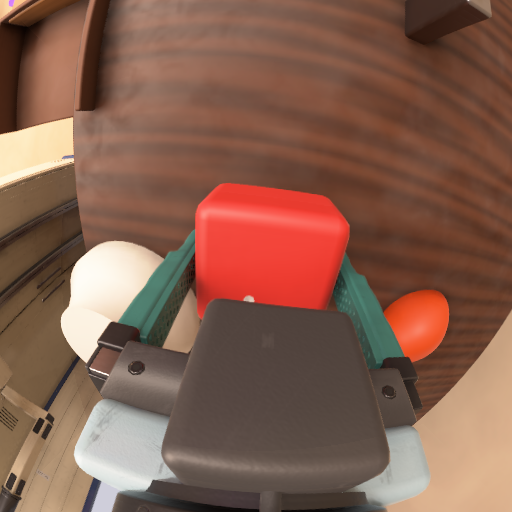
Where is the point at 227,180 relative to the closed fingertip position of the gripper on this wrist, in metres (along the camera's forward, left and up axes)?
(0.010, 0.029, 0.050)

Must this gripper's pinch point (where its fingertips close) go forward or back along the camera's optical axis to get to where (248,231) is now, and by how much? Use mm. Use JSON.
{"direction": "back", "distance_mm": 67}

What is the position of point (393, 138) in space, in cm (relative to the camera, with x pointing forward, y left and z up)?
(15.2, -10.3, 8.8)

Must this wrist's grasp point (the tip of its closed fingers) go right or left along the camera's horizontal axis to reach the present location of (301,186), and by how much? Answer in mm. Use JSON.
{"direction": "right", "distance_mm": 25}

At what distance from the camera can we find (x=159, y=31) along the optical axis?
12.2cm

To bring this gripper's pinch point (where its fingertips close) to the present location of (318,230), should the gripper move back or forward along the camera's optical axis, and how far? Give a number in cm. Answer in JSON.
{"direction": "back", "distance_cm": 6.8}

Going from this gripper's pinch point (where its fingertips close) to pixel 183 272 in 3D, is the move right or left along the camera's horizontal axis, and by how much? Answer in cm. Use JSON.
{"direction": "left", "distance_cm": 4.3}

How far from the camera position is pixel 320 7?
0.109 metres

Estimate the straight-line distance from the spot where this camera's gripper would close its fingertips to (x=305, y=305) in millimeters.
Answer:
61

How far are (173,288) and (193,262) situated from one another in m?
0.032

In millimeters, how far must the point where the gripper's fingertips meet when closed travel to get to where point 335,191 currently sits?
68

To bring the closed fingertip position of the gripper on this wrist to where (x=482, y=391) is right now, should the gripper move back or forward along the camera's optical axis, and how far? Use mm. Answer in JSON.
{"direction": "forward", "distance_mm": 182}

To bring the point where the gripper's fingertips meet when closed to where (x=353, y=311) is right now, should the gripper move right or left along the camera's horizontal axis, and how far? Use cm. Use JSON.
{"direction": "right", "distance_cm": 3.6}

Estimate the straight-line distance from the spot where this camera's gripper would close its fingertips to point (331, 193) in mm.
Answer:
64

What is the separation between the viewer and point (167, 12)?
0.114m

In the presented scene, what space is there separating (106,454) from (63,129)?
1.516 metres

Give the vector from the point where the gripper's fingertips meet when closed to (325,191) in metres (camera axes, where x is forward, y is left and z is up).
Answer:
(0.009, -0.044, 0.043)

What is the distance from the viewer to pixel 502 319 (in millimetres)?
230

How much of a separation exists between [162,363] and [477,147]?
26.6 cm

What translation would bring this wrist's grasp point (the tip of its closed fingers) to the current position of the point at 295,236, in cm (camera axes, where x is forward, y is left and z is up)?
(-6.7, -0.8, 0.2)
